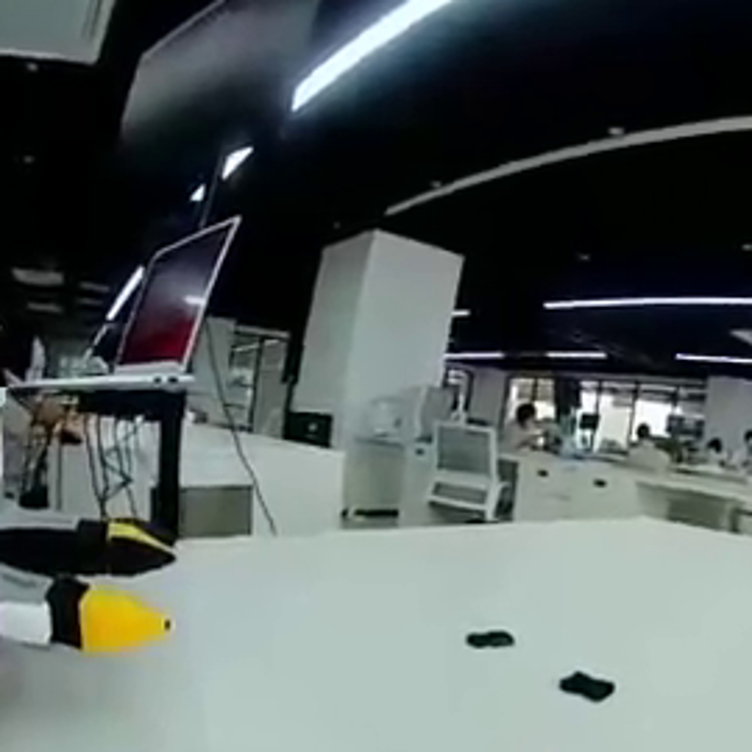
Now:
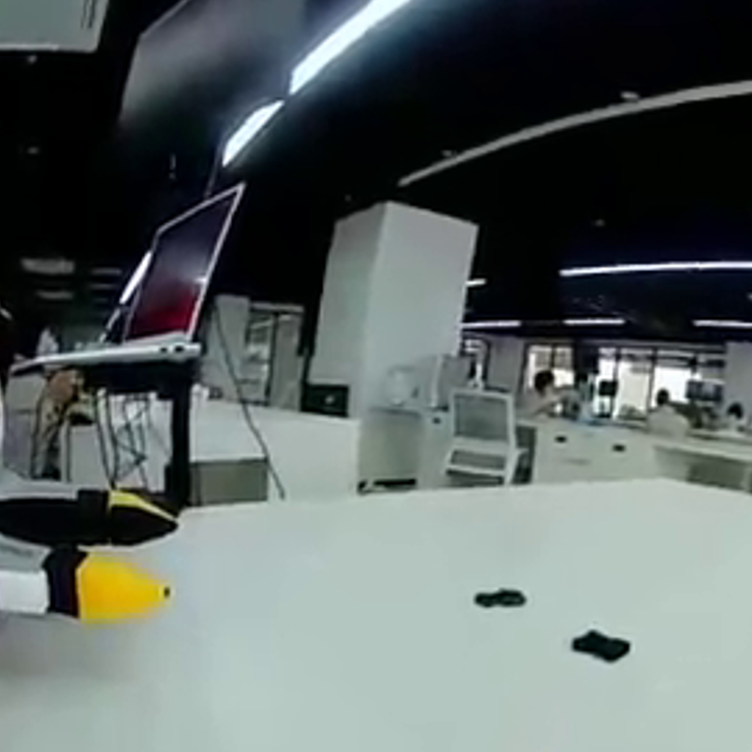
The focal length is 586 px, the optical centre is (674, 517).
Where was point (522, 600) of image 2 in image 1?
[510, 640]
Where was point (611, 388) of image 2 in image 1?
[592, 422]
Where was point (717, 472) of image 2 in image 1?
[697, 508]
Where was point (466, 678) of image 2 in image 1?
[461, 714]
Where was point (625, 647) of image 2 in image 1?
[609, 688]
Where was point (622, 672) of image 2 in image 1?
[608, 711]
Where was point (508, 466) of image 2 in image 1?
[490, 500]
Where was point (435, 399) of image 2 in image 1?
[418, 430]
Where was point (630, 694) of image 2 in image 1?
[618, 730]
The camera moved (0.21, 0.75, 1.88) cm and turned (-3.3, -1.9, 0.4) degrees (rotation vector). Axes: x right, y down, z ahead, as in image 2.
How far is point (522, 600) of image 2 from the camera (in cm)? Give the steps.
In image 1: (510, 640)
Lens distortion: too large to triangulate
Depth ≈ 39.9 cm
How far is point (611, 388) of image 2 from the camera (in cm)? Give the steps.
In image 1: (592, 422)
Lens distortion: small
Without the rotation = (592, 422) rotated by (3.3, 1.9, -0.4) degrees = (610, 388)
Shift in x = 610 - 611 = -1 px, too small to triangulate
Depth ≈ 524.3 cm
